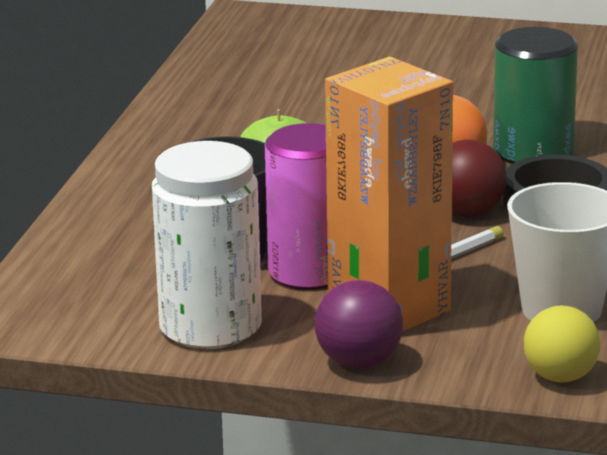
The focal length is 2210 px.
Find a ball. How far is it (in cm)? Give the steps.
Position in the image: (561, 343)
Edges: (523, 343), (599, 343)
Size in pixels = 599 − 523 = 76 px
Real size ≈ 5.6 cm
Depth = focal length × real size ÷ size in pixels = 2210 × 5.6 ÷ 76 = 162.8 cm
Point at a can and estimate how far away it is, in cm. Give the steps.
Position in the image: (534, 93)
Edges: (534, 155), (536, 26)
Size in pixels = √((536 − 534)² + (155 − 26)²) = 129 px
Real size ≈ 11.8 cm
Depth = focal length × real size ÷ size in pixels = 2210 × 11.8 ÷ 129 = 202.2 cm
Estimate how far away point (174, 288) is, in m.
1.680
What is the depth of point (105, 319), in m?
1.746
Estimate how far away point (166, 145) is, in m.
2.053
